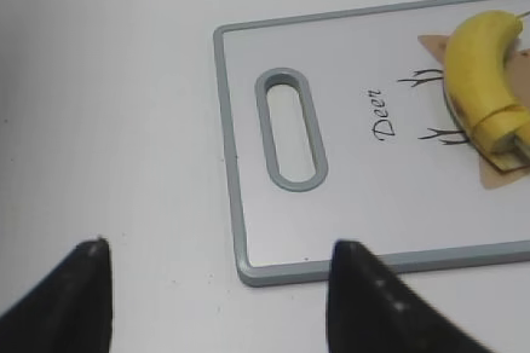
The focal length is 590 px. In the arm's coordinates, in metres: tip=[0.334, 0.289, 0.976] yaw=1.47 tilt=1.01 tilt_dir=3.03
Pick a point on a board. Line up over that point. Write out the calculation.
Board: at (247, 216)
Where the gripper would land: below the picture
Error right in the picture ≈ 0.025 m
Error up in the picture ≈ 0.135 m
Picture right, in the arm's axes = (cos(yaw), sin(yaw)) = (cos(1.47), sin(1.47)) = (0.101, 0.995)
Picture up, in the arm's axes = (-sin(yaw), cos(yaw)) = (-0.995, 0.101)
Move = error right * picture right + error up * picture up = 0.025 * (0.101, 0.995) + 0.135 * (-0.995, 0.101) = (-0.132, 0.039) m
Target = tip + move = (0.334, 0.289) + (-0.132, 0.039) = (0.202, 0.328) m
Length of the move = sqrt((-0.132)^2 + 0.039^2) = 0.138 m
Lined up before the move (within 0.02 m)? 0.138 >= 0.02, so no
